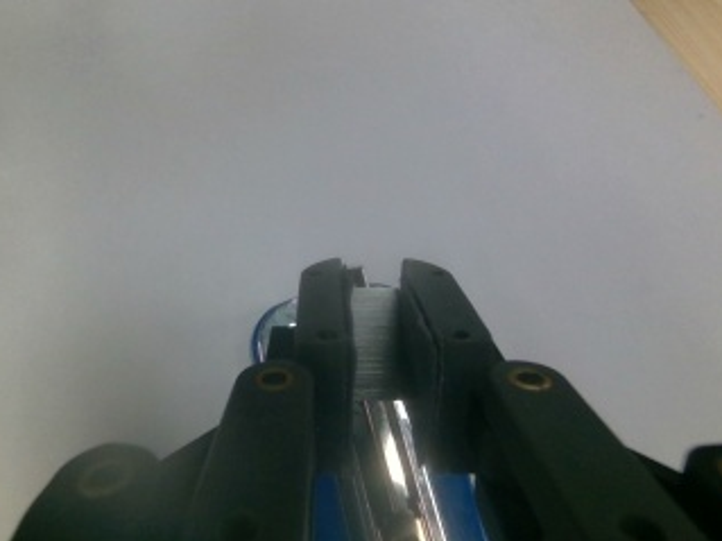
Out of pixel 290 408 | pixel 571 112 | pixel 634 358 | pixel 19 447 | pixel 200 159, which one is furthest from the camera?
pixel 571 112

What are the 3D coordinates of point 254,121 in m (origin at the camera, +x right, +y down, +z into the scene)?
(-0.047, -0.066, 0.213)

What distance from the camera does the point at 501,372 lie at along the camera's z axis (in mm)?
69

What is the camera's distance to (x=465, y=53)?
24.2cm

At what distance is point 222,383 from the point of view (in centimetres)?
16.1

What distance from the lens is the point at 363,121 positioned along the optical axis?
217 millimetres

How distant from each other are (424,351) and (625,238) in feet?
0.513

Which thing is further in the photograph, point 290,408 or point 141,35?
point 141,35

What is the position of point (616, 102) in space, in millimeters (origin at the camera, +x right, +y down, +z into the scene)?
(118, -77, 235)

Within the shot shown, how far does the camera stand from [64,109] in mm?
208

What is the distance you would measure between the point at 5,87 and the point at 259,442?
238 mm

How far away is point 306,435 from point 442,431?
0.027m

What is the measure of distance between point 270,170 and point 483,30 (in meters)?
0.136

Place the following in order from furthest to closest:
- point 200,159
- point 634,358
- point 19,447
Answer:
point 200,159 → point 634,358 → point 19,447

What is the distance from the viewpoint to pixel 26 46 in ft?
0.729

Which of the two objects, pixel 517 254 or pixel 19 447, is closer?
pixel 19 447

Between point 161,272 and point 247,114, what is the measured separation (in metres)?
0.083

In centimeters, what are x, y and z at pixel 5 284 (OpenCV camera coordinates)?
(-13.0, 0.5, 17.0)

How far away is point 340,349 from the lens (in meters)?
0.074

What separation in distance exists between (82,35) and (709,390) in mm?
303

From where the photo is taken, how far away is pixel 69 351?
16.1 centimetres

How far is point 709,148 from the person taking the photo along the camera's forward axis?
0.741ft

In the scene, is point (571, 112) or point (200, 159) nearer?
point (200, 159)
